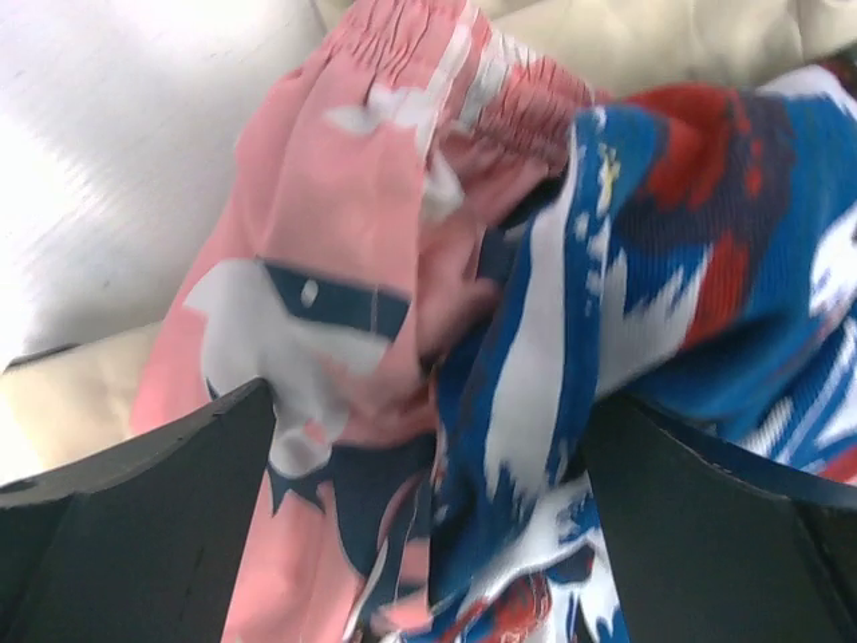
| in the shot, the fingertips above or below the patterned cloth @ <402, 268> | Below. |
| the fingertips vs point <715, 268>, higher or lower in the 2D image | Lower. |
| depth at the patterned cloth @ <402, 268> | 12 cm. |
